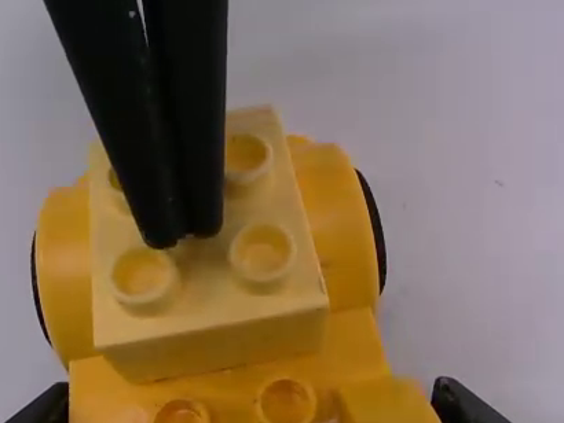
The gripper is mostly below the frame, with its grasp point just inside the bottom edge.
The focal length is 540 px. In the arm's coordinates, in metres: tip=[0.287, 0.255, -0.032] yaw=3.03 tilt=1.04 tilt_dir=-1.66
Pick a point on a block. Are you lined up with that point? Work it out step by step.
Block: pixel (235, 298)
Where the gripper would land if it went straight down: (254, 412)
Error right in the picture ≈ -0.001 m
Error up in the picture ≈ 0.009 m
Picture right, in the arm's axes = (cos(yaw), sin(yaw)) = (cos(3.03), sin(3.03)) = (-0.994, 0.111)
Picture up, in the arm's axes = (-sin(yaw), cos(yaw)) = (-0.111, -0.994)
Move = error right · picture right + error up · picture up = -0.001 · (-0.994, 0.111) + 0.009 · (-0.111, -0.994) = (0.000, -0.009) m
Target = tip + move = (0.287, 0.255) + (0.000, -0.009) = (0.287, 0.246) m
Distance to move = √(0.000² + (-0.009)²) = 0.009 m
Lined up (within 0.02 m)? 0.009 < 0.02, so yes
